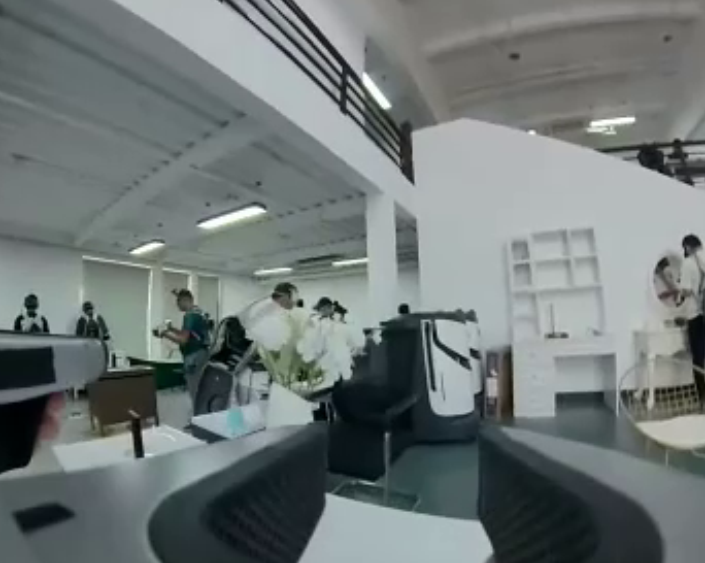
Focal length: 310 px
The z-distance from the camera to point (629, 71) is 15.0 feet.
The actual distance between point (592, 176) and point (190, 128) is close to 14.1 feet.
The distance from the camera to point (392, 211) is 11.3 feet.
Of point (310, 339) and point (155, 151), the one in front from the camera's view is point (310, 339).
Seen from the camera, of point (190, 128) and point (592, 176) the further one is point (592, 176).
The distance between the lens and point (456, 333) is 8.3 feet.
